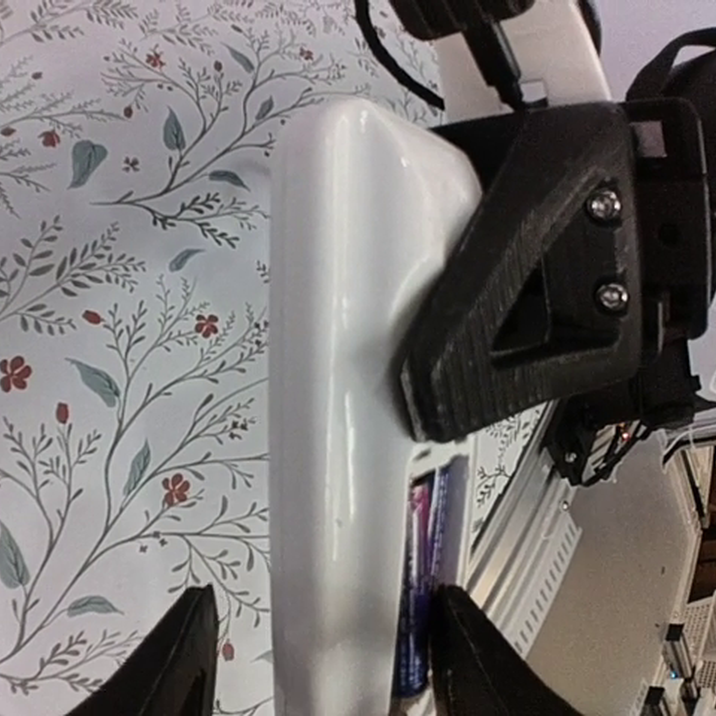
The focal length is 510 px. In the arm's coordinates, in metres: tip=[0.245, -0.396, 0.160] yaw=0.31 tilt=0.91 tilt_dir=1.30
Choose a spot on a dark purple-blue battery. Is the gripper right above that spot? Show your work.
Dark purple-blue battery: at (424, 589)
Going straight down, the gripper lands at: (324, 613)
Offset right in the image ~ 0.009 m
Offset up in the image ~ 0.005 m
Image right, in the arm's axes = (cos(yaw), sin(yaw)) = (cos(0.31), sin(0.31)) = (0.952, 0.305)
Image up, in the arm's axes = (-sin(yaw), cos(yaw)) = (-0.305, 0.952)
Move = offset right * image right + offset up * image up = 0.009 * (0.952, 0.305) + 0.005 * (-0.305, 0.952) = (0.007, 0.008) m
Goal = tip + move = (0.245, -0.396) + (0.007, 0.008) = (0.252, -0.388) m
Distance to move = sqrt(0.007**2 + 0.008**2) = 0.011 m
Lined up (within 0.02 m)? 0.011 < 0.02, so yes
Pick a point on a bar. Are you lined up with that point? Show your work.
Bar: at (349, 388)
Going straight down, the gripper lands at: (324, 613)
Offset right in the image ~ -0.017 m, ignoring height (the point only appears right of the landing spot because of the viewpoint)
Offset up in the image ~ 0.038 m
Image right, in the arm's axes = (cos(yaw), sin(yaw)) = (cos(0.31), sin(0.31)) = (0.952, 0.305)
Image up, in the arm's axes = (-sin(yaw), cos(yaw)) = (-0.305, 0.952)
Move = offset right * image right + offset up * image up = -0.017 * (0.952, 0.305) + 0.038 * (-0.305, 0.952) = (-0.028, 0.031) m
Goal = tip + move = (0.245, -0.396) + (-0.028, 0.031) = (0.217, -0.365) m
Distance to move = sqrt((-0.028)**2 + 0.031**2) = 0.042 m
Lined up (within 0.02 m)? 0.042 >= 0.02, so no
